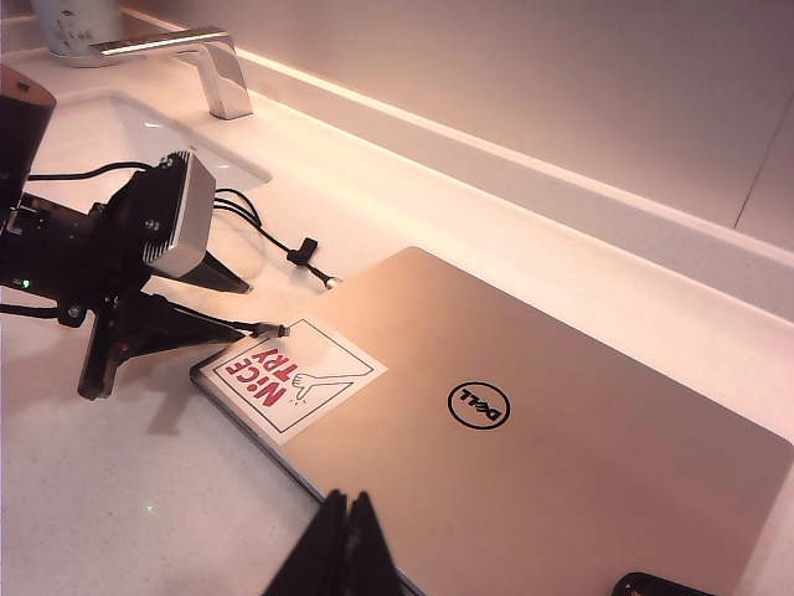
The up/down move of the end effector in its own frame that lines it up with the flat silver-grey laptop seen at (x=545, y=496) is 18 centimeters down.
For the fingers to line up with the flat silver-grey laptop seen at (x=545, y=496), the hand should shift 8 centimeters right.
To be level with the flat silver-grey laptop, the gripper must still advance 15 centimeters.
